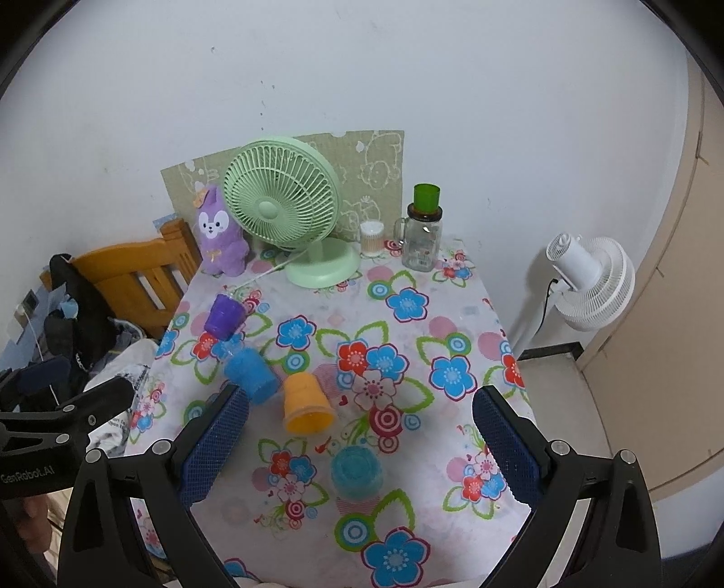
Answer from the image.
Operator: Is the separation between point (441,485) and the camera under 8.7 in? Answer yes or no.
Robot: No.
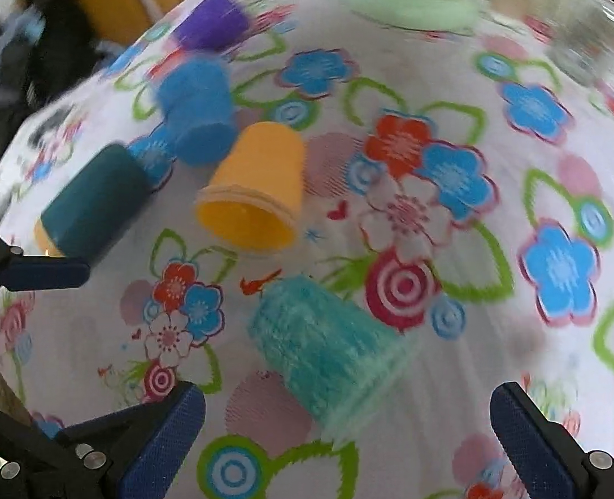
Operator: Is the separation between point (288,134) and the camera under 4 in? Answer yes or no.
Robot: No.
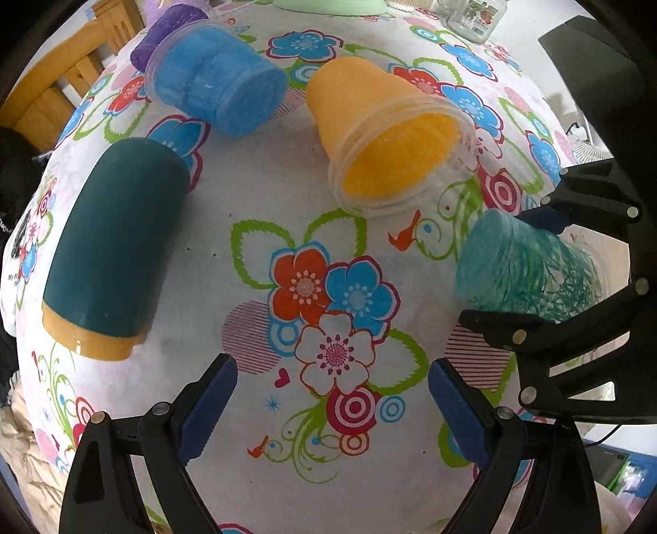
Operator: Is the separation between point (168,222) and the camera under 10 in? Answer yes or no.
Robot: Yes.
